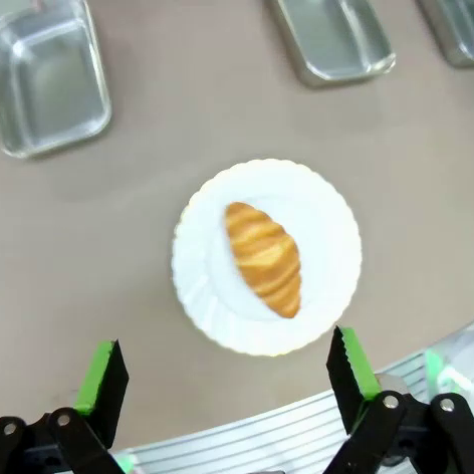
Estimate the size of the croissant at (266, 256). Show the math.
Real size ~ 14.2 cm
Edges: (239, 201), (295, 314)
Size in the image = sqrt((295 - 239)**2 + (314 - 201)**2) = 126 px
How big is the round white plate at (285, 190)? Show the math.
Real size ~ 22.7 cm
Edges: (266, 160), (266, 354)
Size in the image = 354 - 160 = 194 px
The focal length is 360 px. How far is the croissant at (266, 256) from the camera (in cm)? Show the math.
Distance from the camera = focal length * real size / size in the image = 360 * 14.2 / 126 = 40.6 cm
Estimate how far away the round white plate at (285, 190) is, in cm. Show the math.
Distance from the camera = focal length * real size / size in the image = 360 * 22.7 / 194 = 42.1 cm
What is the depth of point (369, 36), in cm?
38.5
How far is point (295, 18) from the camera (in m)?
0.401
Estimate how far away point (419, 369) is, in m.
0.617
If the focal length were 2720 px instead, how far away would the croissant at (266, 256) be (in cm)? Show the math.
Distance from the camera = focal length * real size / size in the image = 2720 * 14.2 / 126 = 306.5 cm
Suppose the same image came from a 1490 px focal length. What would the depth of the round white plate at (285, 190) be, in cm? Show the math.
Distance from the camera = focal length * real size / size in the image = 1490 * 22.7 / 194 = 174.3 cm
